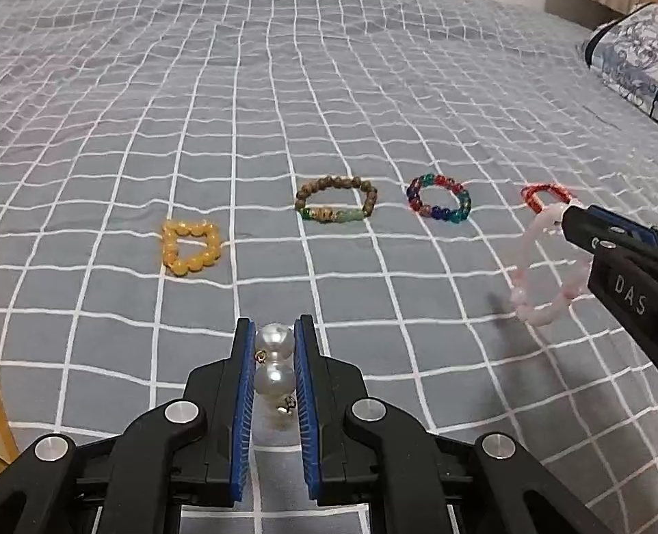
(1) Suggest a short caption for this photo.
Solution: Robot gripper holding pearly beads
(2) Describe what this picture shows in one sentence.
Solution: A black gripper with blue pads holds pearly white beads above a grey cloth with a white grid pattern, where several beaded bracelets are laid out, while another gripper on the right holds a pale pink beaded bracelet.
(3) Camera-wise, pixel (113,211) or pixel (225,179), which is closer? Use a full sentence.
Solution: Pixel (113,211) and pixel (225,179) differ in depth, and the closer of them is pixel (113,211).
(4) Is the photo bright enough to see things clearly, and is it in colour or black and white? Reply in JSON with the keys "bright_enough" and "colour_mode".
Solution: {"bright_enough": true, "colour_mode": "colour"}
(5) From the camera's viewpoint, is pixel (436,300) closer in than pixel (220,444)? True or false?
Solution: False.
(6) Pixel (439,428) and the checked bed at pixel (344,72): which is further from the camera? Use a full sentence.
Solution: Checking pixel (439,428) against the checked bed at pixel (344,72), the farther from the camera turns out to be the checked bed at pixel (344,72).
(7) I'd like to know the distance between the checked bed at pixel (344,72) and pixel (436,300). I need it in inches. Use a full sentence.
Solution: The checked bed at pixel (344,72) and pixel (436,300) are 17.2 in apart.
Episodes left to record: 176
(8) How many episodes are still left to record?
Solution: 176 episodes
